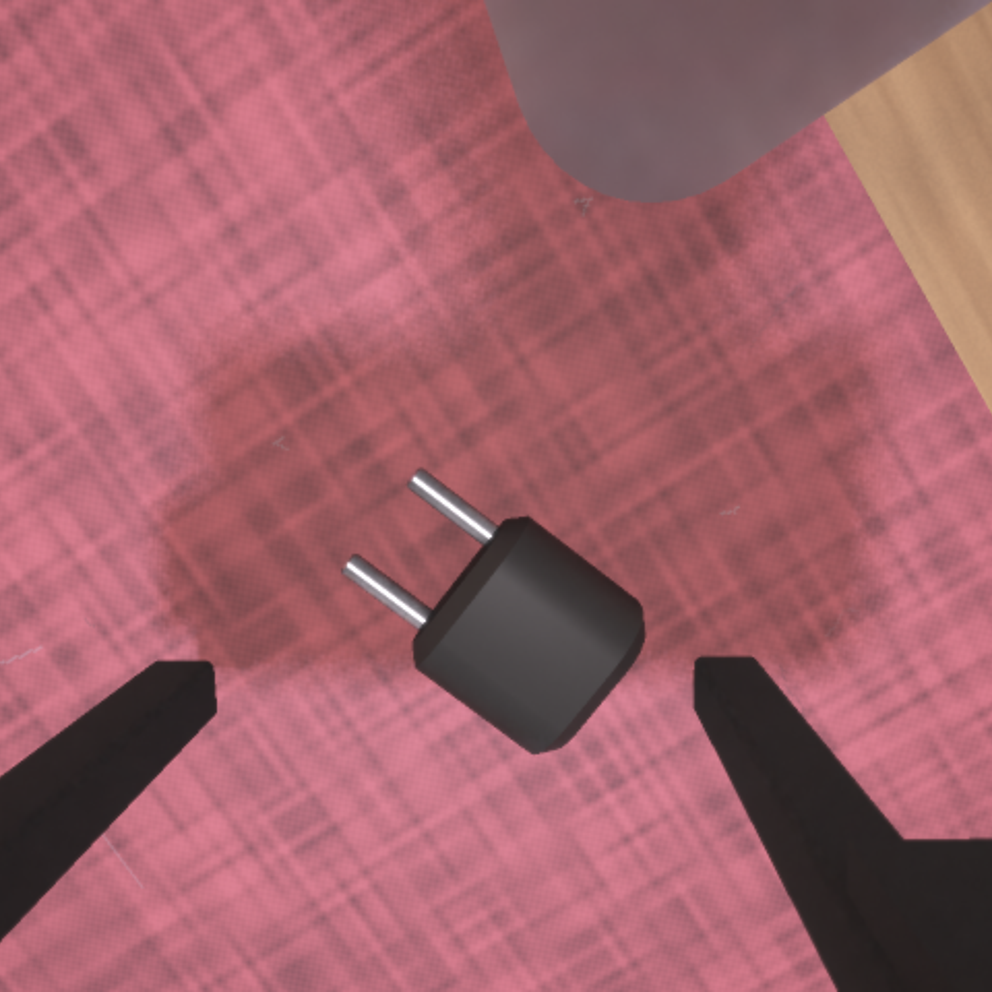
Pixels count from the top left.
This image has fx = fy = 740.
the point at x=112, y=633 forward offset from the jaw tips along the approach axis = 1.4 cm
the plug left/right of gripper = right
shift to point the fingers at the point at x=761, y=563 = 5.7 cm right, 1.9 cm up
